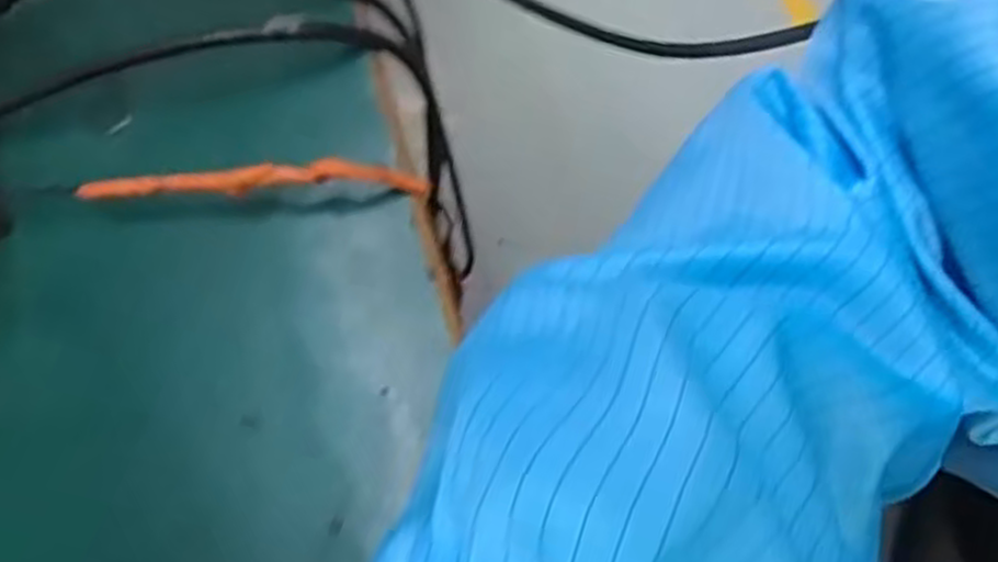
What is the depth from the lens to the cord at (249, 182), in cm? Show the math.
Edges: (77, 186), (428, 182)
Actual size across the view ≈ 11.3 cm
Apparent size = sqrt((428 - 77)^2 + (186 - 182)^2) = 351 px
Focal length ≈ 860 px
Depth = focal length * actual size / apparent size = 860 * 11.3 / 351 = 27.7 cm
